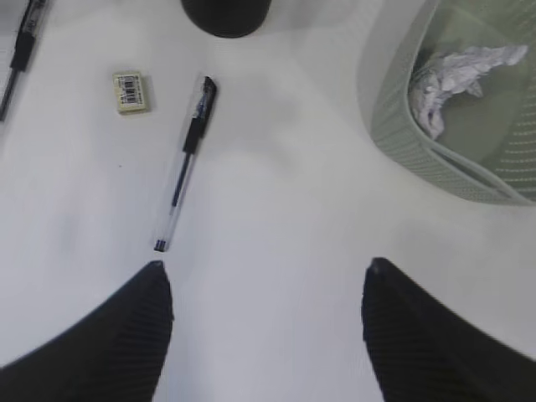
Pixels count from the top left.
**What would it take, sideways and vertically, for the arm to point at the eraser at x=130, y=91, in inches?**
4.1 inches to the left, 0.2 inches up

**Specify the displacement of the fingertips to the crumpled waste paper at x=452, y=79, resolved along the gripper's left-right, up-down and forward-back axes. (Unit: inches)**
5.9 inches to the right, 0.6 inches up, 8.8 inches forward

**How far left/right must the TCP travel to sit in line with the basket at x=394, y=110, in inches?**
3.8 inches to the right

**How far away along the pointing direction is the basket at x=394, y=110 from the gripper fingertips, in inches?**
around 7.7 inches

